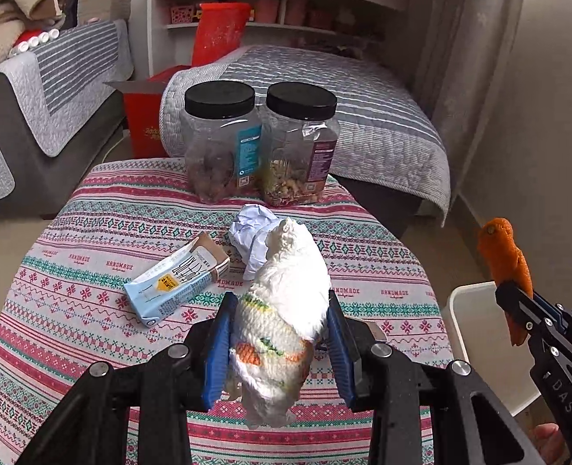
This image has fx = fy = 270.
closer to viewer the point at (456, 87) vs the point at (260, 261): the point at (260, 261)
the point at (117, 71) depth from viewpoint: 80.3 cm
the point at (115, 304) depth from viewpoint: 26.7 cm
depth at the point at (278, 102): 30.4 cm
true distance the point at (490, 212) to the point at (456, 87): 43.7 cm
